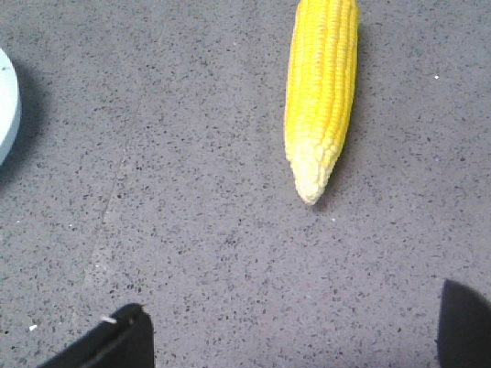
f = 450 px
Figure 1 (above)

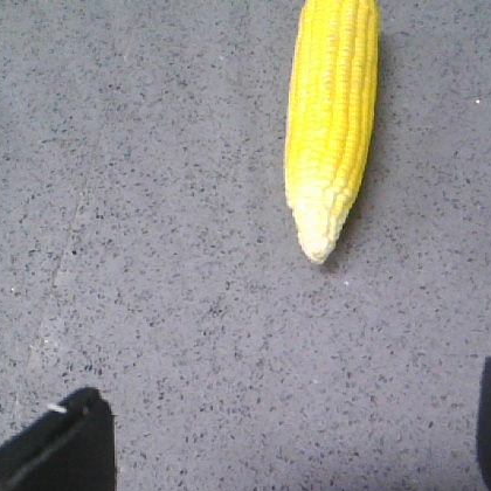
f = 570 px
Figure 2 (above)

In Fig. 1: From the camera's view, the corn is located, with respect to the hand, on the right.
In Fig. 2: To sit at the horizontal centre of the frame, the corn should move left.
